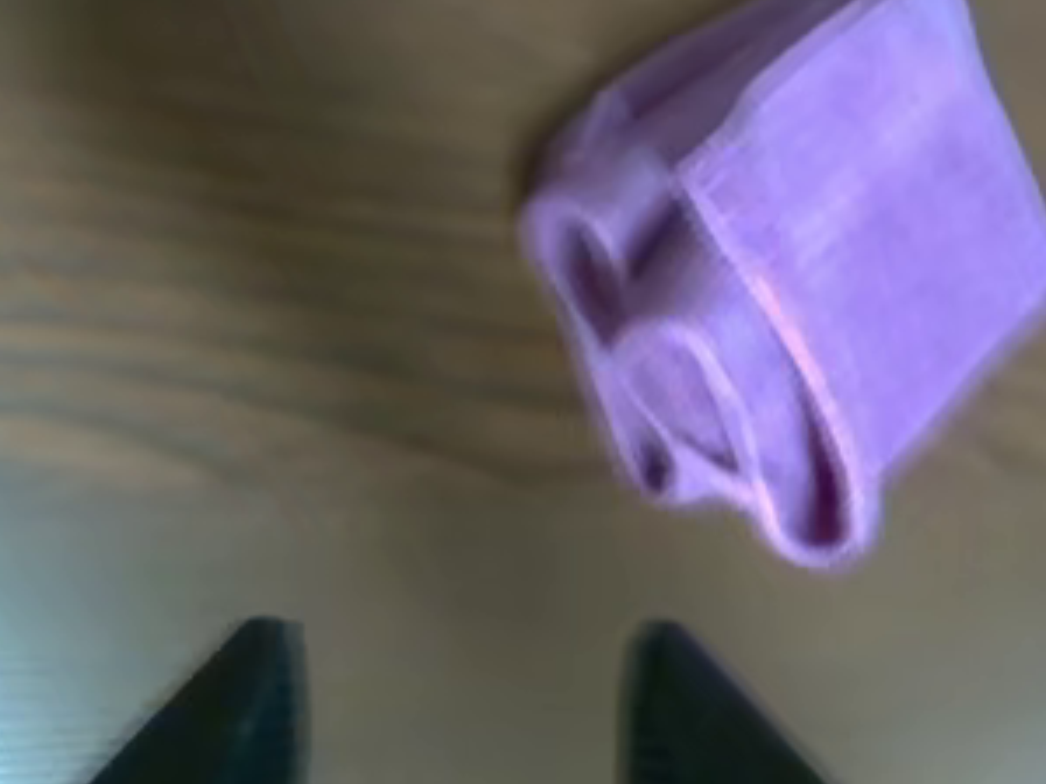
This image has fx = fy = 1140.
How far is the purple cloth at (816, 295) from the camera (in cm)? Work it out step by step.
Actual size ≈ 12.9 cm
Edge pixels: (705, 29), (891, 474)
Size in pixels = √((891 - 705)² + (474 - 29)²) = 482 px
Depth = focal length · actual size / size in pixels = 1140 · 12.9 / 482 = 30.5 cm
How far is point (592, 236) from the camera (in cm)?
27.9
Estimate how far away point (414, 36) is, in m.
0.290
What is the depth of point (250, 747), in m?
0.076
